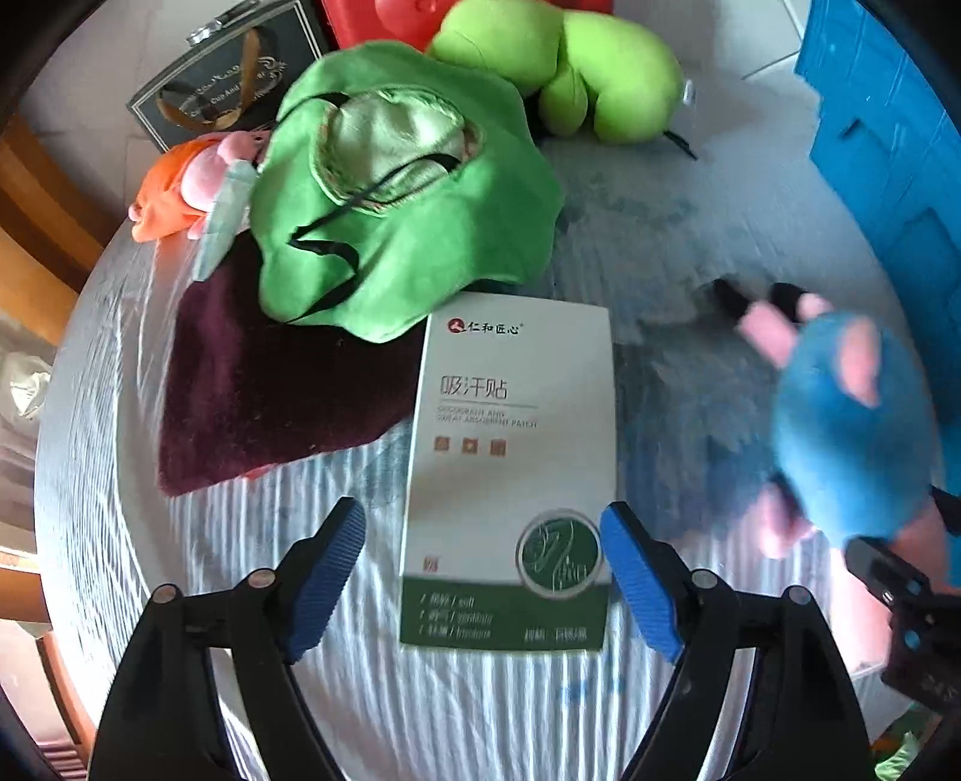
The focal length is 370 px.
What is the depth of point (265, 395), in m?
0.142
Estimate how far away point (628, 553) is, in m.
0.086
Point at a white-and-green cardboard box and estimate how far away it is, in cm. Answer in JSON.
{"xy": [512, 481], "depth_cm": 11.9}
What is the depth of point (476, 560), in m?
0.113
